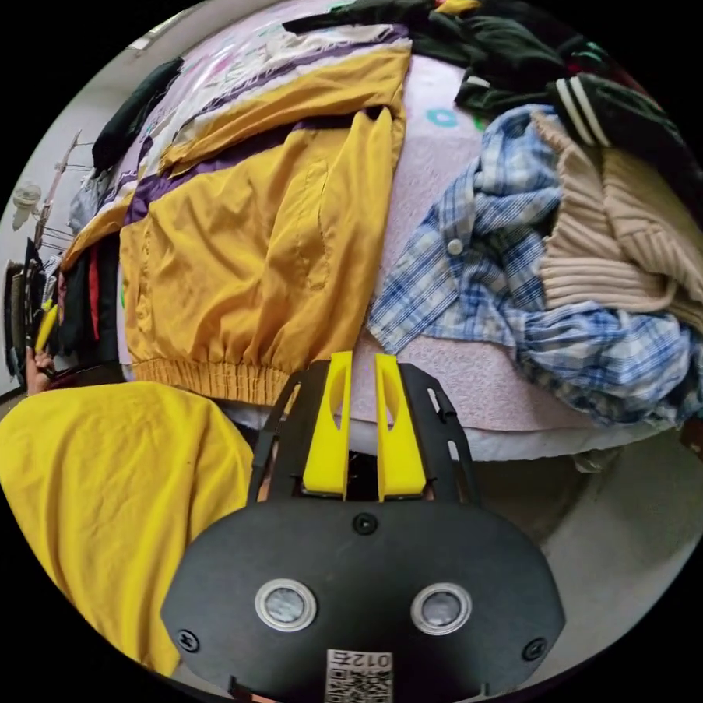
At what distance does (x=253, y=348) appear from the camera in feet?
0.77

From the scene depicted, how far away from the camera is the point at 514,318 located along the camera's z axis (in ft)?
0.57

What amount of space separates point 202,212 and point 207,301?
0.450ft

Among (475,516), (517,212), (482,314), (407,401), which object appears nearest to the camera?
(475,516)

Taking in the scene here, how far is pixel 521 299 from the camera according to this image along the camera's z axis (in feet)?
0.54

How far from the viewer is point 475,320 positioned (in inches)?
7.92

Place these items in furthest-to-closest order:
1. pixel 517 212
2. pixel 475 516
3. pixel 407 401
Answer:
1. pixel 517 212
2. pixel 407 401
3. pixel 475 516

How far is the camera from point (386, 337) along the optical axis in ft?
0.71

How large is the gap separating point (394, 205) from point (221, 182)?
0.818 feet

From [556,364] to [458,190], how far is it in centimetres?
17.5

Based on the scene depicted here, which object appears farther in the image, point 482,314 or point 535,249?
point 482,314

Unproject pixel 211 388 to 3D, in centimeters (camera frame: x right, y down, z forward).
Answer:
(-19.8, 5.1, 27.0)

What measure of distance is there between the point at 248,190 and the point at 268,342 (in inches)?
7.97

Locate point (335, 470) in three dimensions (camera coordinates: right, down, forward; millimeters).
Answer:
(-5, 37, 61)

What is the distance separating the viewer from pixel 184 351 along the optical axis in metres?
0.25

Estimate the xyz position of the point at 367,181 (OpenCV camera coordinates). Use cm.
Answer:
(1.5, -17.0, 17.9)

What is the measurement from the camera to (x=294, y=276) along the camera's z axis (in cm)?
20.9

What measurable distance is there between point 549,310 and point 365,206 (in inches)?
7.65

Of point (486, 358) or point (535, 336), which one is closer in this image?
point (535, 336)

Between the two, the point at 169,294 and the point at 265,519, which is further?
the point at 169,294

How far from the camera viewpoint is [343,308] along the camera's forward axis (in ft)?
0.69

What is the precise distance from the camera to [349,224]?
183 mm

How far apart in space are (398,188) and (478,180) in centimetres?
9.1
